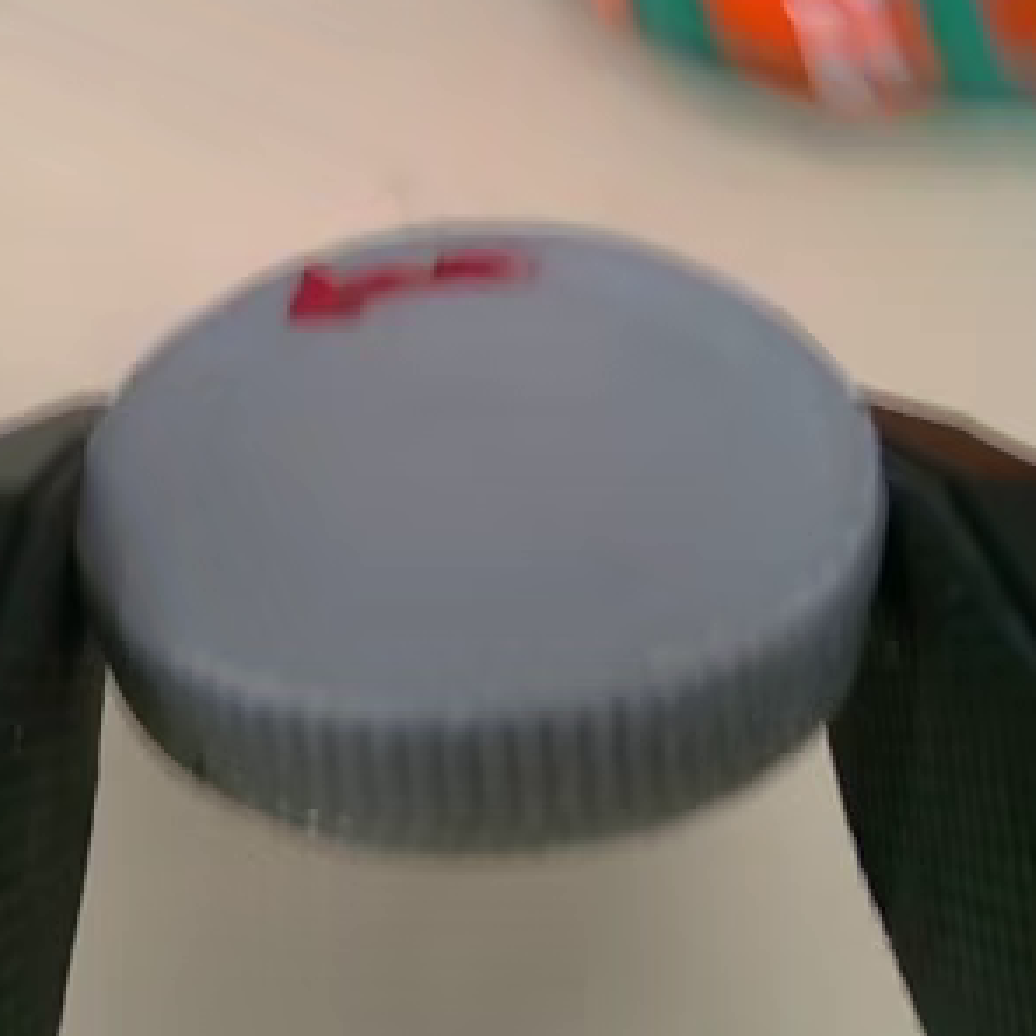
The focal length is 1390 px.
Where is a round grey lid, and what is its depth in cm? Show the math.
Position in the image: (481, 526)
Endpoints: (82, 539), (880, 539)
Apparent size = 880 - 82 = 798 px
Real size ≈ 4.4 cm
Depth = focal length * real size / apparent size = 1390 * 4.4 / 798 = 7.7 cm
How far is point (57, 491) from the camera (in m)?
0.080
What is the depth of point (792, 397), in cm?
8.3
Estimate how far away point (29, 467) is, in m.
0.081
